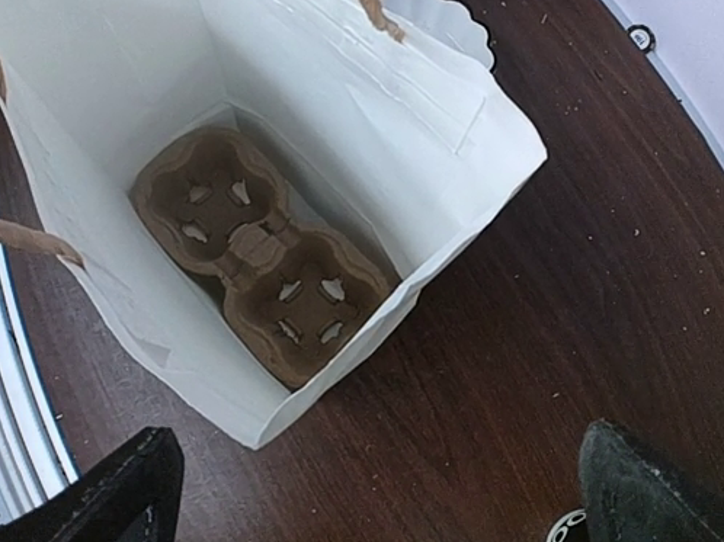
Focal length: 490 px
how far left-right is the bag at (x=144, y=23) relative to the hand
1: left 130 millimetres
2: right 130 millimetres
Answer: 1
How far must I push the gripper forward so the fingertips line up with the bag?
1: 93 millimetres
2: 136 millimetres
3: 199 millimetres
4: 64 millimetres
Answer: 3
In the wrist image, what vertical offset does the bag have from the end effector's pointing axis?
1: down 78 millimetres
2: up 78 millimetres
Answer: 2
